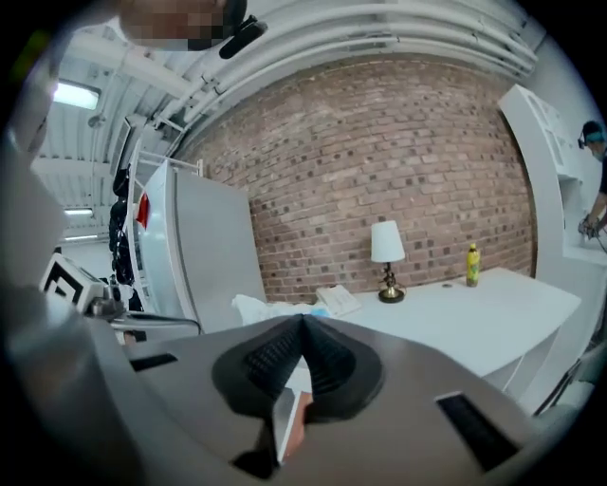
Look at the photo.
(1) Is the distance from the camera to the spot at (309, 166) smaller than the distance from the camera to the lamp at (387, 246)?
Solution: no
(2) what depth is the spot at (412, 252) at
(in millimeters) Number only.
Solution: 695
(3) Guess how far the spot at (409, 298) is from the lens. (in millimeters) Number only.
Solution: 595
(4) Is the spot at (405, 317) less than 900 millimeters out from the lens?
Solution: yes
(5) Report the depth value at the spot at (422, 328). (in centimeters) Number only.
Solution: 37.4
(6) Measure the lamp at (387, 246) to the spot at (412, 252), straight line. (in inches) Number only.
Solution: 10.5
